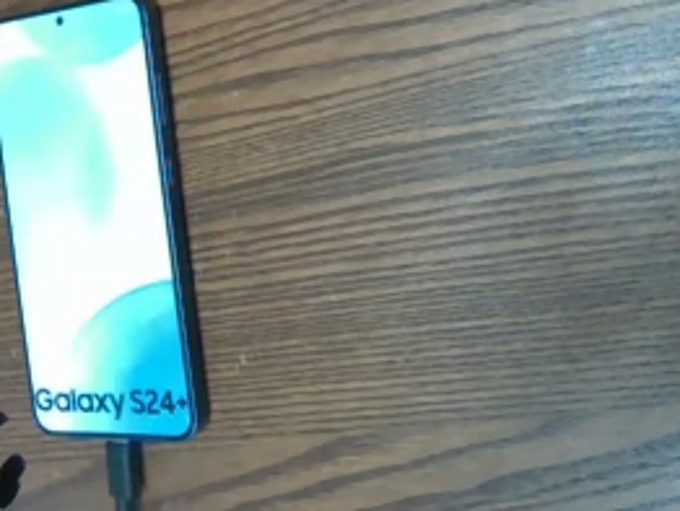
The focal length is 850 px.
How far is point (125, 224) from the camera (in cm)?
29.6
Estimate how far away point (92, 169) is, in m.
0.300
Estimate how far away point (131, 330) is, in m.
0.298
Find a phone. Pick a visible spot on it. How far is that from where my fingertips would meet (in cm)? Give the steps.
Where the fingertips would meet: at (395, 468), depth ≈ 9.5 cm
Phone: at (79, 71), depth ≈ 29.8 cm
Ahead = object depth − fingertip depth = 29.8 − 9.5 = 20.3 cm
Right of the fingertips ≈ -11.3 cm
Down from the fingertips ≈ -6.6 cm
Straight-line distance = √(ahead² + right² + down²) = √(20.3² + (-11.3)² + (-6.6)²) = 24.2 cm
